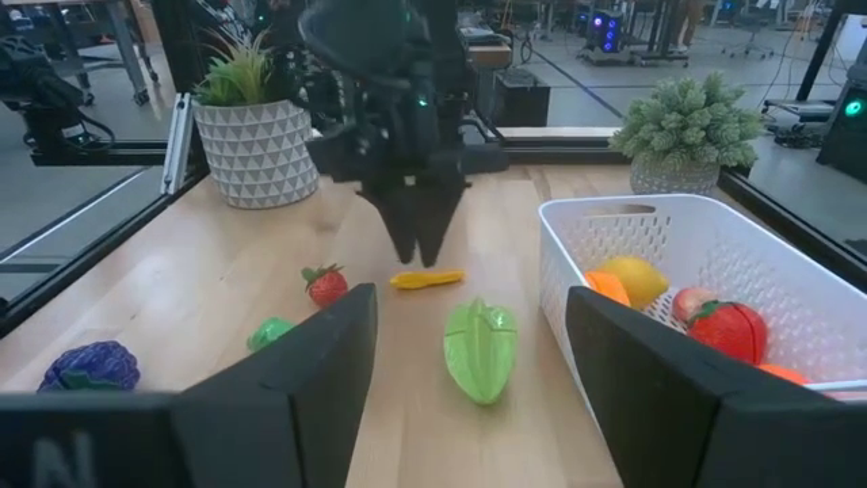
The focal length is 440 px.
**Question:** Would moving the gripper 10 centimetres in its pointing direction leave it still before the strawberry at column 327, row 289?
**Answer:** Yep.

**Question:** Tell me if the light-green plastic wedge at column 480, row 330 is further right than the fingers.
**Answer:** Yep.

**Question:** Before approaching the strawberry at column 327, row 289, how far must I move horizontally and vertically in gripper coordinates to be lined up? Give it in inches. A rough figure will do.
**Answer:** It's 4 inches to the left and 4 inches down in the gripper's frame.

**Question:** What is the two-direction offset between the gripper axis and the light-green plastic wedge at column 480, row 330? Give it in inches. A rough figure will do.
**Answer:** Right 1 inch, then down 4 inches.

